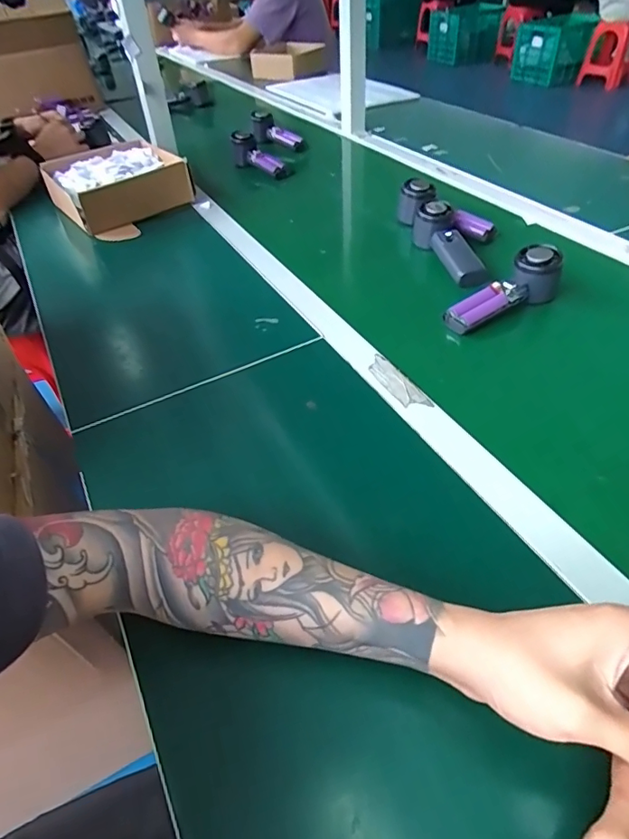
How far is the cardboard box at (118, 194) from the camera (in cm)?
95.4
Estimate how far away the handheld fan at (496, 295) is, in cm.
63.1
